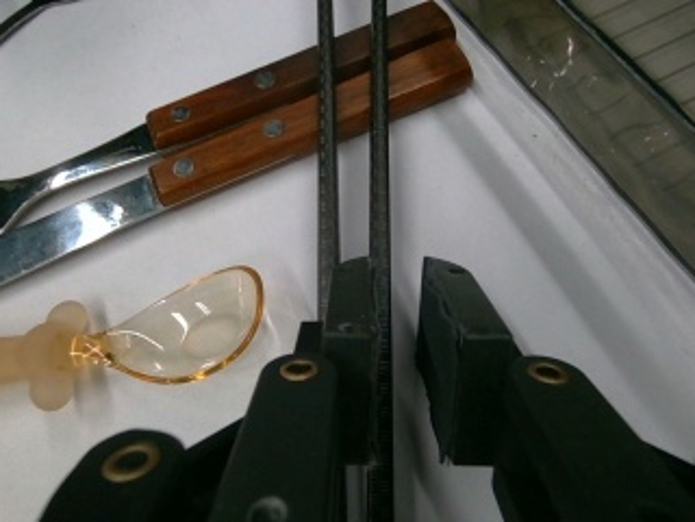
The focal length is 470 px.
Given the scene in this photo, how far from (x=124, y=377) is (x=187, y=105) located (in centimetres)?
7.8

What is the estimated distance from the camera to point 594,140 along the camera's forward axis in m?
0.126

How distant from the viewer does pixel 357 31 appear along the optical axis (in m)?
0.145

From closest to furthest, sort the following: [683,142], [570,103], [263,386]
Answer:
[263,386]
[683,142]
[570,103]

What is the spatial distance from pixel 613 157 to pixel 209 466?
0.391ft

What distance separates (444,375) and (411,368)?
1.6 cm

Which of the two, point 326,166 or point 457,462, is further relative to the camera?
point 326,166

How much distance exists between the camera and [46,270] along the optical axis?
13.0cm

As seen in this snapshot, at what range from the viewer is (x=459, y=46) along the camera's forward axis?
139 mm

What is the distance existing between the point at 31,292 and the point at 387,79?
0.376ft

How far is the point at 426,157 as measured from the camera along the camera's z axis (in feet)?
0.449

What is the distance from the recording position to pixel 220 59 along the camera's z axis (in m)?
0.159

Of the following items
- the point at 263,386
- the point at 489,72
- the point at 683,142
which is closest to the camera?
the point at 263,386

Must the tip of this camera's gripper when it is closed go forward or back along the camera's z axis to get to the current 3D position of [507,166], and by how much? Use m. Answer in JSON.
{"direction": "forward", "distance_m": 0.021}

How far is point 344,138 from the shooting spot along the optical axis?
138 millimetres

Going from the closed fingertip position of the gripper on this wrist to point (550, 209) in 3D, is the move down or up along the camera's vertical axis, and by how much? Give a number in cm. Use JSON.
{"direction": "up", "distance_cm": 2.0}

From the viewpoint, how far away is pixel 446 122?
0.141 meters

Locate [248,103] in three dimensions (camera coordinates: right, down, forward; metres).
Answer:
(-0.029, -0.046, 0.137)

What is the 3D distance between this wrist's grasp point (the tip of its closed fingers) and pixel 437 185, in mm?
38

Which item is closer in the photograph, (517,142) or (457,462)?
(457,462)

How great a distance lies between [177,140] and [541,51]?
10.5cm

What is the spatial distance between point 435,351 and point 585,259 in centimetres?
6.2

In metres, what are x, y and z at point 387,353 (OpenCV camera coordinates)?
(0.008, 0.017, 0.089)

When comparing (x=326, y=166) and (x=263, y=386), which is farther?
(x=326, y=166)

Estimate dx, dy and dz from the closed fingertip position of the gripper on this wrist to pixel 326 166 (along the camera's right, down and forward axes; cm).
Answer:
(-1.4, -2.9, 0.0)

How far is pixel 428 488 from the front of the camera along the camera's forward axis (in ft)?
0.332

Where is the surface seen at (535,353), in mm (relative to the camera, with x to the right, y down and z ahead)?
(45, 22, 112)
